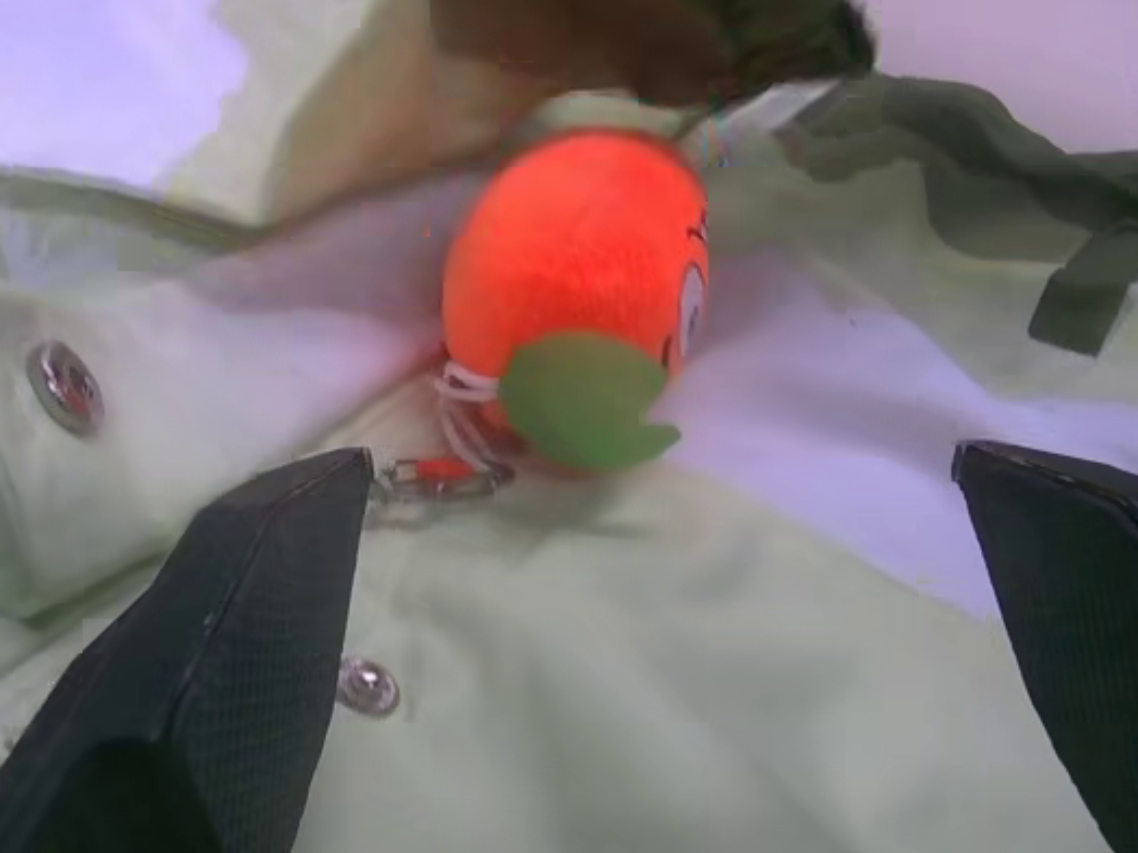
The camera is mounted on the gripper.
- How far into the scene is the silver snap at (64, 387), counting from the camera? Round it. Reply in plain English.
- The silver snap at (64, 387) appears at a camera distance of 13 cm.
